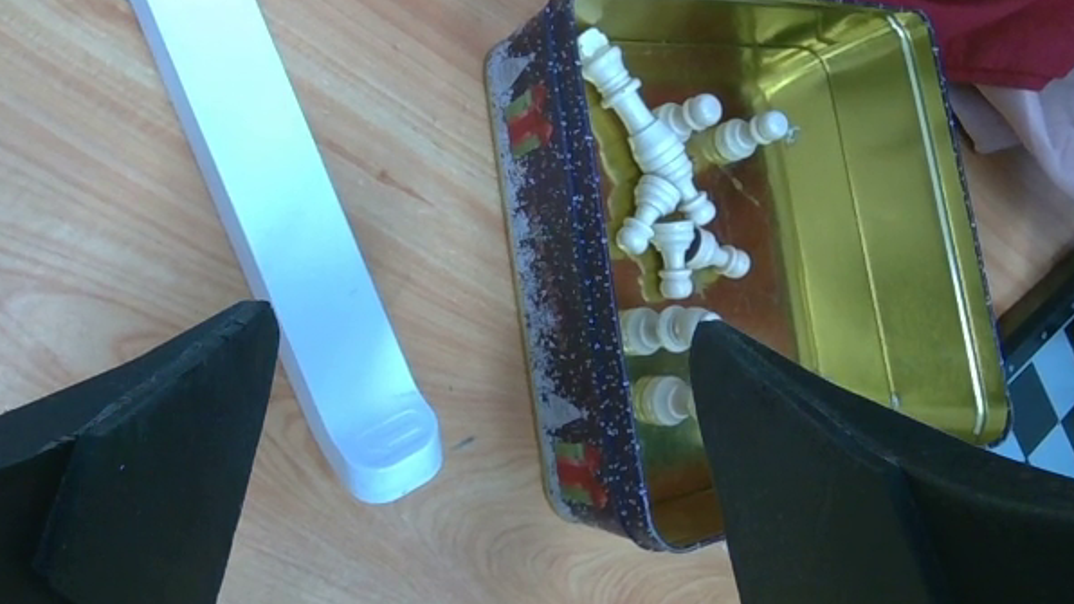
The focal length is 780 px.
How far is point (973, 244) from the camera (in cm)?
29.0
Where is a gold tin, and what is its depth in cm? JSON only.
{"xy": [860, 296], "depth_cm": 32.4}
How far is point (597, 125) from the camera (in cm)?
28.5
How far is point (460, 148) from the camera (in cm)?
26.7
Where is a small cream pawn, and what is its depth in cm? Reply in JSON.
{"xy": [658, 197], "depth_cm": 27.5}
